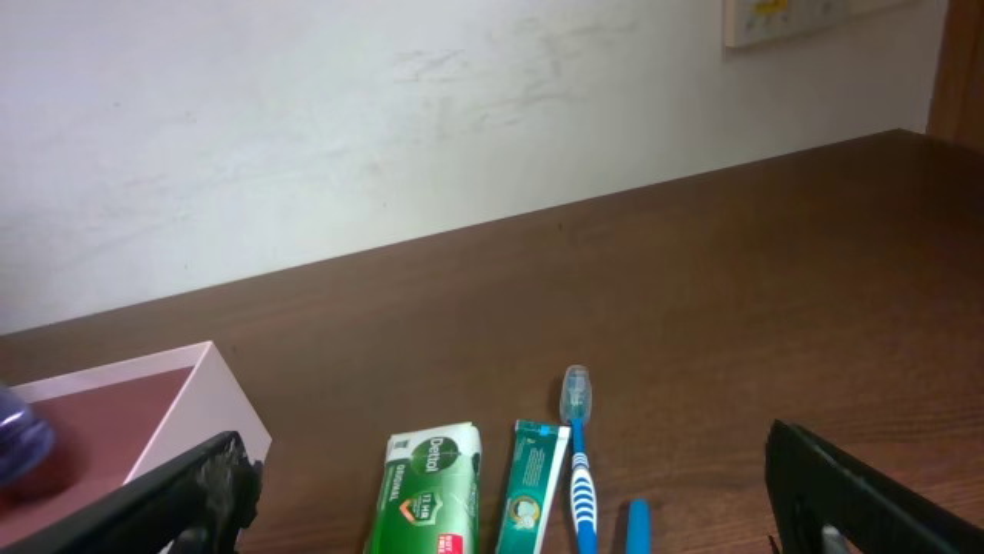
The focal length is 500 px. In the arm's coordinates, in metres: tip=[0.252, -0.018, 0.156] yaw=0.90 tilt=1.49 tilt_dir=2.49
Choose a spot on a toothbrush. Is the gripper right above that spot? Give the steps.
Toothbrush: at (575, 394)
Going straight down, the gripper lands: below the picture
Error right in the picture ~ 0.024 m
Error up in the picture ~ 0.169 m
Picture right, in the arm's axes = (cos(yaw), sin(yaw)) = (cos(0.90), sin(0.90)) = (0.622, 0.783)
Picture up, in the arm's axes = (-sin(yaw), cos(yaw)) = (-0.783, 0.622)
Move = error right * picture right + error up * picture up = 0.024 * (0.622, 0.783) + 0.169 * (-0.783, 0.622) = (-0.117, 0.124) m
New position = tip + move = (0.252, -0.018) + (-0.117, 0.124) = (0.135, 0.106) m
Length of the move = sqrt((-0.117)**2 + 0.124**2) = 0.170 m
Lined up (within 0.02 m)? 0.170 >= 0.02, so no
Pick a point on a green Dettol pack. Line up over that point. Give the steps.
Green Dettol pack: at (428, 494)
Going straight down, the gripper lands: below the picture
Error right in the picture ~ -0.060 m
Error up in the picture ~ 0.102 m
Picture right, in the arm's axes = (cos(yaw), sin(yaw)) = (cos(0.90), sin(0.90)) = (0.622, 0.783)
Picture up, in the arm's axes = (-sin(yaw), cos(yaw)) = (-0.783, 0.622)
Move = error right * picture right + error up * picture up = -0.060 * (0.622, 0.783) + 0.102 * (-0.783, 0.622) = (-0.117, 0.016) m
New position = tip + move = (0.252, -0.018) + (-0.117, 0.016) = (0.135, -0.002) m
Length of the move = sqrt((-0.117)**2 + 0.016**2) = 0.118 m
Already lined up (within 0.02 m)? 0.118 >= 0.02, so no
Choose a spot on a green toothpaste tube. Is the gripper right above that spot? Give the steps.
Green toothpaste tube: at (538, 451)
Going straight down, the gripper lands: below the picture
Error right in the picture ~ -0.004 m
Error up in the picture ~ 0.136 m
Picture right, in the arm's axes = (cos(yaw), sin(yaw)) = (cos(0.90), sin(0.90)) = (0.622, 0.783)
Picture up, in the arm's axes = (-sin(yaw), cos(yaw)) = (-0.783, 0.622)
Move = error right * picture right + error up * picture up = -0.004 * (0.622, 0.783) + 0.136 * (-0.783, 0.622) = (-0.109, 0.081) m
New position = tip + move = (0.252, -0.018) + (-0.109, 0.081) = (0.143, 0.063) m
Length of the move = sqrt((-0.109)**2 + 0.081**2) = 0.136 m
Lined up (within 0.02 m)? 0.136 >= 0.02, so no
